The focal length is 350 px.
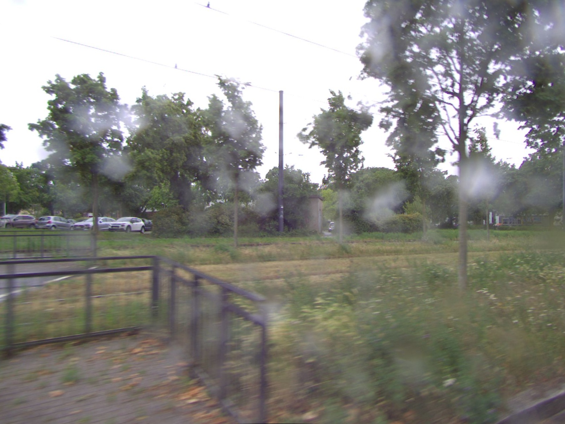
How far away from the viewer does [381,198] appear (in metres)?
58.9

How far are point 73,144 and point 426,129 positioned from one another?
22265 millimetres

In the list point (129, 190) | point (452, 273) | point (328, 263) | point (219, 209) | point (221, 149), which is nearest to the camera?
point (452, 273)

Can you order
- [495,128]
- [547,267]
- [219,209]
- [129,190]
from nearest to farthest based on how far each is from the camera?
[495,128] < [547,267] < [219,209] < [129,190]

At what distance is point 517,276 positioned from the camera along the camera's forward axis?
6.49 m

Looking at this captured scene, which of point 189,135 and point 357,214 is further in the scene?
point 357,214

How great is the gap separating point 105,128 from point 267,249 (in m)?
15.8

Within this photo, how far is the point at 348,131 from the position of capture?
19.5ft

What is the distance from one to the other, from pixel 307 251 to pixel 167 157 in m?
14.7

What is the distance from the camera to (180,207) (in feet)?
81.4

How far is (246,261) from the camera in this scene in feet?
36.8

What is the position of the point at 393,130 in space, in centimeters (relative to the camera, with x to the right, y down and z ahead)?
(179, -126, 565)

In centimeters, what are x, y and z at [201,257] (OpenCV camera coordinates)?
(-267, 145, 1145)

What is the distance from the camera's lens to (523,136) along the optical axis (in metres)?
9.35

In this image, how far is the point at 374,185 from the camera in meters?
55.7

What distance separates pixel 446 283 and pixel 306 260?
5832 mm

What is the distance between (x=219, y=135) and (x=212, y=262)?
610 centimetres

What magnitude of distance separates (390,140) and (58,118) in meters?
20.5

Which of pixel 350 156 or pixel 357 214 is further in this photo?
pixel 357 214

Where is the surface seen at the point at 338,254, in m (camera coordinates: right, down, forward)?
(2.18, 1.63, 13.67)

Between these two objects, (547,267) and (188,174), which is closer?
(547,267)

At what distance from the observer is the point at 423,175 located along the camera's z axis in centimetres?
1925

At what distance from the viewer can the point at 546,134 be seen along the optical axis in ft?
29.8
